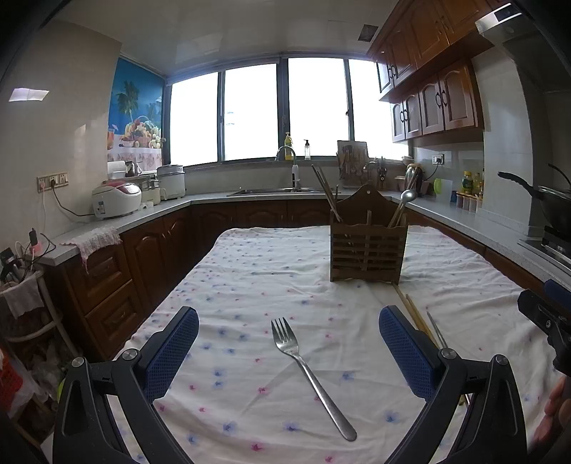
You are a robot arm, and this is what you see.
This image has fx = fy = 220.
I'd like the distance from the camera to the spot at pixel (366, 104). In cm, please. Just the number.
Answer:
180.0
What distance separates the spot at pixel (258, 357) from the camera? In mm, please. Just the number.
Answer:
242
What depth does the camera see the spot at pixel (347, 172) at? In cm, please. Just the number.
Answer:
169.1
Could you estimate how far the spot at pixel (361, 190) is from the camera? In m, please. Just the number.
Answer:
0.421
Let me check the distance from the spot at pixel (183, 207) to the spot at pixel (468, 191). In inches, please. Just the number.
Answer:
75.5
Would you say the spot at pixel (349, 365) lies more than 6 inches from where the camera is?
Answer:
Yes.
